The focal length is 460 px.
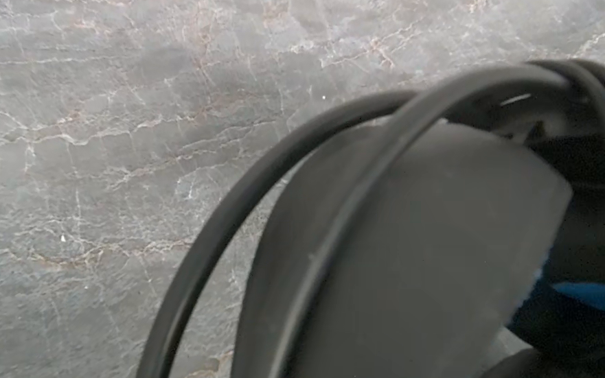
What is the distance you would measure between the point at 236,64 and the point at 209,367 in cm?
14.6

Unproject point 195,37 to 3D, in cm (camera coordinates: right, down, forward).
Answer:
(-6.1, -7.9, 24.6)

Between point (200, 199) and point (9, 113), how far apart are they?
0.10 m

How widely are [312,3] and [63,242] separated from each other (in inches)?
7.95

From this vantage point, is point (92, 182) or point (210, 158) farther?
point (210, 158)

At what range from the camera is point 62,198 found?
186 millimetres

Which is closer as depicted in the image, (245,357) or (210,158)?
(245,357)

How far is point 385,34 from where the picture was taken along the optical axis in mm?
303

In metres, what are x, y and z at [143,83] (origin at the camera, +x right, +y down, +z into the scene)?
(-0.082, -0.051, 0.223)

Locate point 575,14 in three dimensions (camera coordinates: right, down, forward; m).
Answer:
(0.214, -0.132, 0.393)

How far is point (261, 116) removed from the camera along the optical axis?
0.792 ft

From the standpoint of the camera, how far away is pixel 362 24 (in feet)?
0.98

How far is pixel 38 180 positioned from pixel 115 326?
0.07 m

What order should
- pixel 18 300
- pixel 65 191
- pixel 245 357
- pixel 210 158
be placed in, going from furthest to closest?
pixel 210 158 → pixel 65 191 → pixel 18 300 → pixel 245 357

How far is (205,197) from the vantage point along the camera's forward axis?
21.2 cm

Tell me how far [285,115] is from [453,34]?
0.15 metres

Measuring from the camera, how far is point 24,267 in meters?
0.17

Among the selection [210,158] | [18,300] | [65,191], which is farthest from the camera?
[210,158]

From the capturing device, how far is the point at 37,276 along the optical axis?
172mm

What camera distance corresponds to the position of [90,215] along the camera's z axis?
0.19m

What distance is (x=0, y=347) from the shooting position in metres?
0.16

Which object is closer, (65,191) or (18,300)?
(18,300)

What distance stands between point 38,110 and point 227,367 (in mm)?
137
